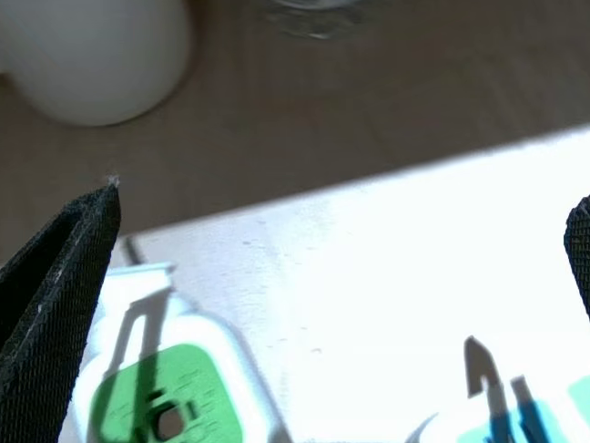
Let me know the depth of the surface at (501, 433). I need it in mm. Number only.
185
what depth is the surface at (434, 11) at
I need it in mm. Number only.
297
Which one is deeper in the image, the surface at (504, 394) or the surface at (401, 386)?
surface at (401, 386)
Determine whether the surface at (441, 139) is positioned at a distance of less than 200 mm from the camera.
no
